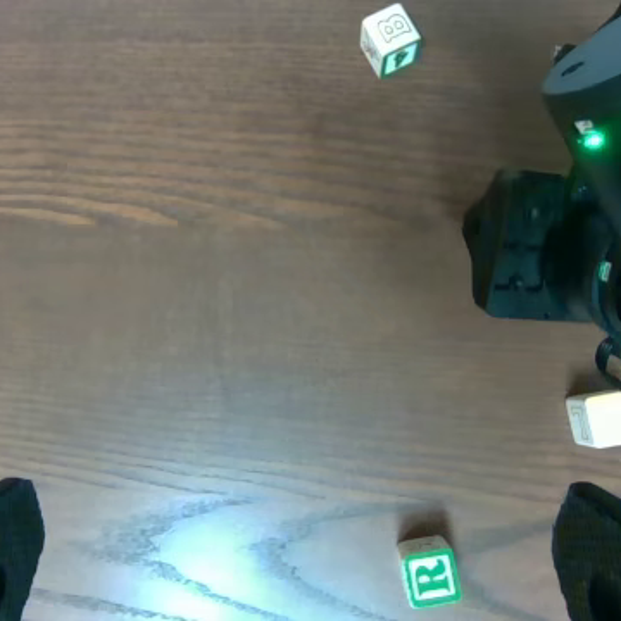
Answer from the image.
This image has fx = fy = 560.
relative position of the cube near (388, 33) wrt fingertips in gripper coords
Report lengths in centimeters.
Right: 6.4 cm, up: 7.4 cm and forward: 34.5 cm
Along the line the hand is pointing, how far ahead of the fingertips does the block near (604, 413) lie, in centimeters?
19.8 cm
how much left or right till im lined up with the block near (604, 413)
Report lengths in centimeters.
Right: 18.4 cm
